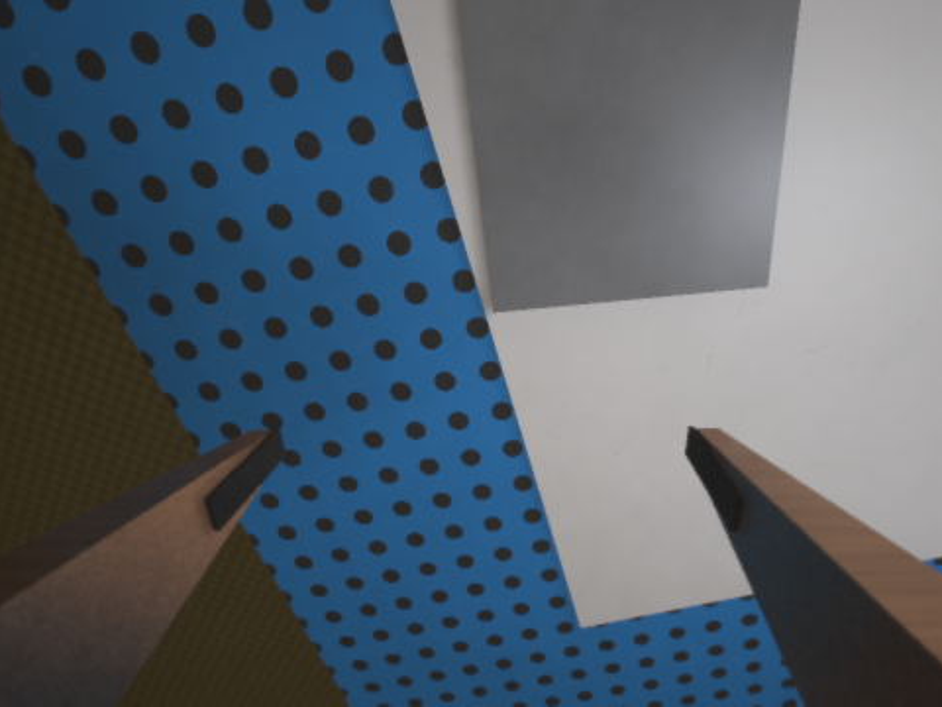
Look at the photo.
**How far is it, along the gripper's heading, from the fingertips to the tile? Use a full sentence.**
The fingertips would draw level with the tile after a forward move of 8.9 cm.

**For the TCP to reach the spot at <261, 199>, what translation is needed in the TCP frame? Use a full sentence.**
I can touch the spot at <261, 199> with my fingertips by moving 9.0 cm to the left, 4.8 cm up and 9.0 cm forward.

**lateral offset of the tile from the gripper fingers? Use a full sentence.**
Relative to the jaws, the side-to-side position of the tile is 4.5 cm to the right.

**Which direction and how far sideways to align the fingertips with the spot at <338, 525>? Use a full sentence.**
The lateral offset of the spot at <338, 525> from the gripper fingertips is 8.3 cm to the left.

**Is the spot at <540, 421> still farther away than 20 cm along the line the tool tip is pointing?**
No

